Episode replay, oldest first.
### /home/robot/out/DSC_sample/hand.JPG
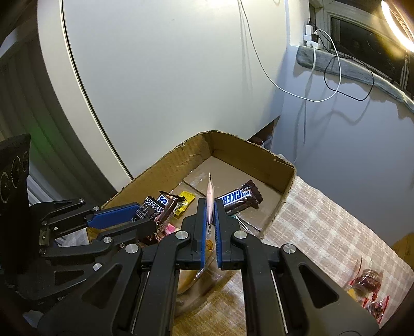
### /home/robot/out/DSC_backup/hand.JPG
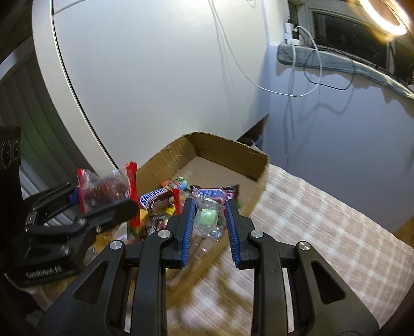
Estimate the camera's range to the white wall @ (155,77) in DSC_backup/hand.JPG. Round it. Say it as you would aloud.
twenty-seven centimetres
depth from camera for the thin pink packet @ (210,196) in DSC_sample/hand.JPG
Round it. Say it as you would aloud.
twelve centimetres
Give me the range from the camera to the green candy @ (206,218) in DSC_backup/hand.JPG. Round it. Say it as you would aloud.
twelve centimetres
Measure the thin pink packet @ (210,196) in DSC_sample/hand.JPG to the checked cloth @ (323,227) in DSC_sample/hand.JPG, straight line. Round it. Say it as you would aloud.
twenty centimetres
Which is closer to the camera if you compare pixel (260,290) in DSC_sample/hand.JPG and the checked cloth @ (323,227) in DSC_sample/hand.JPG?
pixel (260,290) in DSC_sample/hand.JPG
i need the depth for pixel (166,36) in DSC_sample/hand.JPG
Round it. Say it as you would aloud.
nineteen centimetres
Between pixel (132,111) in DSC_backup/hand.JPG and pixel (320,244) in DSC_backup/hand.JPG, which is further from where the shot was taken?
pixel (132,111) in DSC_backup/hand.JPG
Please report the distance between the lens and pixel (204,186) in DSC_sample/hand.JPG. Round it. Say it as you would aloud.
twenty-six centimetres
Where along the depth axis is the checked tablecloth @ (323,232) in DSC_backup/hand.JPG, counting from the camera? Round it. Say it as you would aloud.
seventeen centimetres
